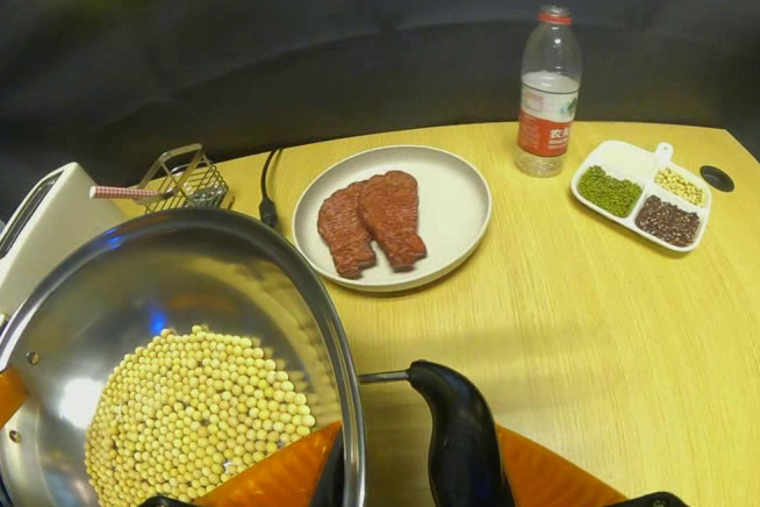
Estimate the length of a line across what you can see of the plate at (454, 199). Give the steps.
Real span ≈ 20.8 cm
Edges: (292, 218), (489, 218)
Span in pixels = 489 - 292 = 197 px
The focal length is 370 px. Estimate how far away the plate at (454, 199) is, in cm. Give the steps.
Distance = focal length · real span / span in pixels = 370 · 20.8 / 197 = 39.1 cm
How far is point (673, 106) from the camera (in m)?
0.418
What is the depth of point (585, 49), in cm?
36.9
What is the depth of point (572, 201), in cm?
38.1
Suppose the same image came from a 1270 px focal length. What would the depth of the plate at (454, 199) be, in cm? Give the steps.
Distance = focal length · real span / span in pixels = 1270 · 20.8 / 197 = 134.1 cm
